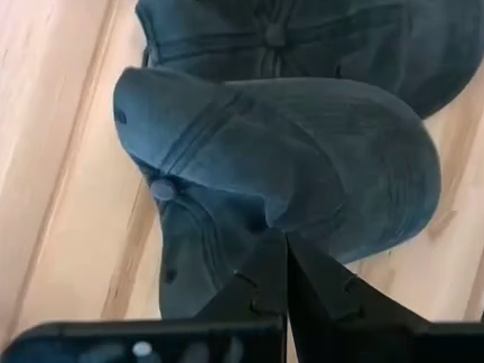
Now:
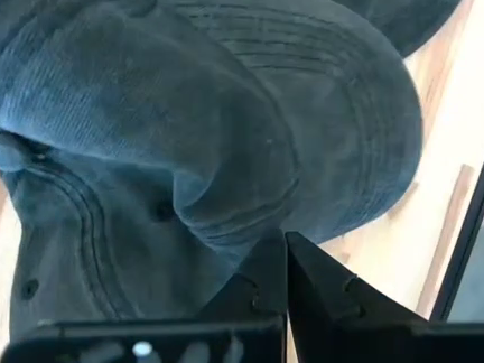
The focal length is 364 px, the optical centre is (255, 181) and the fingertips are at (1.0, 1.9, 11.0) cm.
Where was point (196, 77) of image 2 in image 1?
[277, 145]
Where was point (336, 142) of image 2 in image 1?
[372, 181]
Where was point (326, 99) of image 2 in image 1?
[364, 151]
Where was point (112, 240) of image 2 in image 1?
[223, 245]
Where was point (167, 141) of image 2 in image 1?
[259, 182]
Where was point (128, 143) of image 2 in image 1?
[237, 184]
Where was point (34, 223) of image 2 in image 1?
[171, 236]
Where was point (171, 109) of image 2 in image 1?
[263, 164]
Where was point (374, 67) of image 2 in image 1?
[398, 128]
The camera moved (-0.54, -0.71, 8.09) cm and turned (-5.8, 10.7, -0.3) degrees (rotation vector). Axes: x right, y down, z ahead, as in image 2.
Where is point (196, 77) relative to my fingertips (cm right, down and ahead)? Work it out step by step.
Match in image 1: (277, 145)
Lens distortion: small
Corrected for the turn = (277, 145) rotated by (5.8, -10.7, 0.3) degrees = (209, 107)
Disparity in y = 107 − 77 = 30 px
Pixels from centre = 107 − 181 = -74 px
Depth = (focal length × move down − pixels from centre × move ahead) ÷ disparity = (364 × (-0.71) − (-74) × 8.09) ÷ 30 = (-258.44 − (-598.66)) ÷ 30 = 340.22 ÷ 30 = 11.3 cm
Right of the camera = (x − centre x) × depth ÷ focal length = (196 − 255) × 11.3 ÷ 364 = -1.8 cm
Down from the camera = (y − centre y) × depth ÷ focal length = (77 − 181) × 11.3 ÷ 364 = -3.2 cm
Offset = (right, down, depth) − fingertips = (-1.8, -3.2, 11.3) − (1.0, 1.9, 11.0) = (-2.8, -5.1, 0.3) cm
Between the fingers? no
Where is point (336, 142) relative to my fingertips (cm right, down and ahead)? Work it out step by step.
Match in image 1: (372, 181)
Lens distortion: small
Corrected for the turn = (372, 181) rotated by (5.8, -10.7, 0.3) degrees = (301, 145)
Disparity in x = 301 − 336 = -35 px
Pixels from centre = 301 − 255 = 46 px
Depth = (focal length × move right − pixels from centre × move ahead) ÷ disparity = (364 × (-0.54) − 46 × 8.09) ÷ (-35) = (-196.56 − 372.14) ÷ (-35) = -568.7 ÷ (-35) = 16.2 cm
Right of the camera = (x − centre x) × depth ÷ focal length = (336 − 255) × 16.2 ÷ 364 = 3.6 cm
Down from the camera = (y − centre y) × depth ÷ focal length = (142 − 181) × 16.2 ÷ 364 = -1.7 cm
Offset = (right, down, depth) − fingertips = (3.6, -1.7, 16.2) − (1.0, 1.9, 11.0) = (2.6, -3.6, 5.2) cm
Between the fingers? no
